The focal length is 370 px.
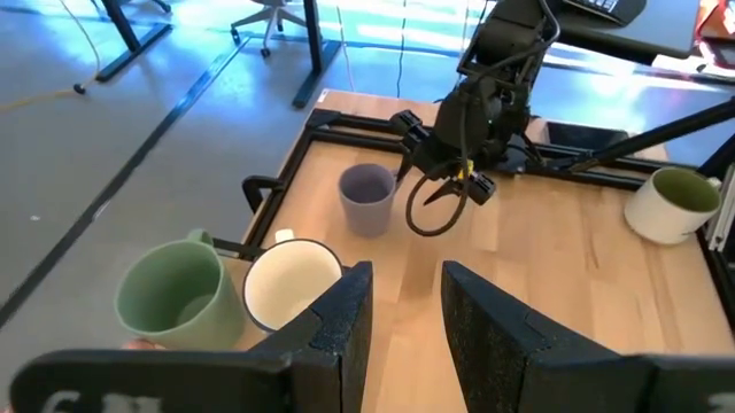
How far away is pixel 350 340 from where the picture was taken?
65 millimetres

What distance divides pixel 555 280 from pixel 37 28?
11.901 ft

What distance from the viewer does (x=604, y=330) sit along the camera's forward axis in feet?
1.743

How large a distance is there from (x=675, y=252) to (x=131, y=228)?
1798 millimetres

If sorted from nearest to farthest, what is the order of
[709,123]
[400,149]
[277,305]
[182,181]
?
1. [277,305]
2. [709,123]
3. [400,149]
4. [182,181]

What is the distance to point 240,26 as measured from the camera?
2.576m

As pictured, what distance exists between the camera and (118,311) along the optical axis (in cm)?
29.7

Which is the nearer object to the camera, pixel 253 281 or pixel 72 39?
pixel 253 281

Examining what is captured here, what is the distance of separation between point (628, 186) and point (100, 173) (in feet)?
6.820

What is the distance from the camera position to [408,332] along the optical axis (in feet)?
1.751

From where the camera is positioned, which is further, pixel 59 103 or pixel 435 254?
pixel 59 103

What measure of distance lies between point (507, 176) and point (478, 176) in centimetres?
22.3

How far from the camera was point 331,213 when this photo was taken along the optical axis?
26.15 inches

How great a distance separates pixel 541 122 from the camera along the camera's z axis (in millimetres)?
795

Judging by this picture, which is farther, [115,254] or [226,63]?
[226,63]

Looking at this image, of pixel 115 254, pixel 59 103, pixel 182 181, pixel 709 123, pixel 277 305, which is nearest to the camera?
pixel 277 305

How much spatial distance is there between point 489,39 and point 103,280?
160.0 centimetres

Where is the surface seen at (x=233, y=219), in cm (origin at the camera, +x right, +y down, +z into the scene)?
(-58.9, 4.2, 159.3)

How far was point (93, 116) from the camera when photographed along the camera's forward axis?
79.40 inches

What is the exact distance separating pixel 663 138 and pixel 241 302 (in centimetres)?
67.7

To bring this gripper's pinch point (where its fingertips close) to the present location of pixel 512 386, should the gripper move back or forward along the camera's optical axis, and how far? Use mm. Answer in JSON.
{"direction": "back", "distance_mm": 47}

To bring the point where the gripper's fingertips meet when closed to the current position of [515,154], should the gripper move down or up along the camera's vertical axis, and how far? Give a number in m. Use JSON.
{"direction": "up", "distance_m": 0.126}

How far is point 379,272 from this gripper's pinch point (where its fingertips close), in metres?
0.491

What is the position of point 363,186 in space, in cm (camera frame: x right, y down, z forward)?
(-1.2, -3.8, 60.8)

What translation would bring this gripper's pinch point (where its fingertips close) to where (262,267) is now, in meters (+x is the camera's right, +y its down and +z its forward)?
(-0.101, 0.030, 0.203)

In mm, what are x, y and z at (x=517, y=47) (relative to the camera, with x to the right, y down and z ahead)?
(169, -187, 426)

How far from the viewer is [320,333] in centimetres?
6.5
